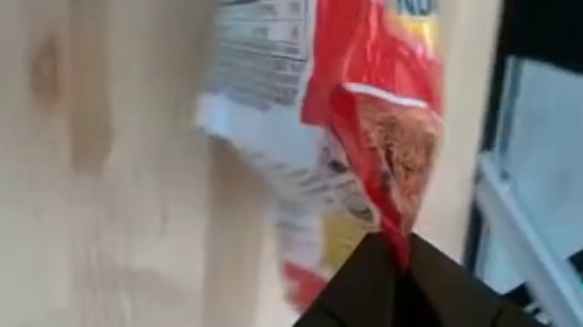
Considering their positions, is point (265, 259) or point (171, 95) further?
point (265, 259)

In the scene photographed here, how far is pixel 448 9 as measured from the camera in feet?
0.934

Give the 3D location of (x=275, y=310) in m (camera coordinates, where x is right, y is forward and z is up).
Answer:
(-0.006, 0.252, -0.064)

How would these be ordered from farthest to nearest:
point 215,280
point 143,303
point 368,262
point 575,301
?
point 575,301, point 215,280, point 143,303, point 368,262

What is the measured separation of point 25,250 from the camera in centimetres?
17.2

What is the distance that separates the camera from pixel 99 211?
0.185m

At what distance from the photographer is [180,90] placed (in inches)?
7.62

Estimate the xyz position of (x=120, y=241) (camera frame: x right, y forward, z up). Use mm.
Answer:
(-56, 193, -26)

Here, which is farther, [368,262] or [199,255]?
[199,255]

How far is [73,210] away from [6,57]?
0.049 metres

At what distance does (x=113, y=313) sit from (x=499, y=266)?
8.65 inches

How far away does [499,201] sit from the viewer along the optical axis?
12.58 inches

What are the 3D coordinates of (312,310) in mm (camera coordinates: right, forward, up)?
(3, 74, -19)

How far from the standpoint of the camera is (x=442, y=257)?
0.301 feet

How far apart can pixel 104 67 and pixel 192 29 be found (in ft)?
0.106

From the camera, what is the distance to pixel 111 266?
192 millimetres

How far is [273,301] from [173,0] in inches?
5.25

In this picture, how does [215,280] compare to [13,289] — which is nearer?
[13,289]

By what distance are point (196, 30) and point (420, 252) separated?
0.416 ft

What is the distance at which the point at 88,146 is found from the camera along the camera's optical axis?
0.177 metres

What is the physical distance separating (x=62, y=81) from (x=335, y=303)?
124 mm

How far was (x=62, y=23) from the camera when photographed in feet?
0.536

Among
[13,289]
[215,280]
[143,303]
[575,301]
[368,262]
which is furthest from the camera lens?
[575,301]
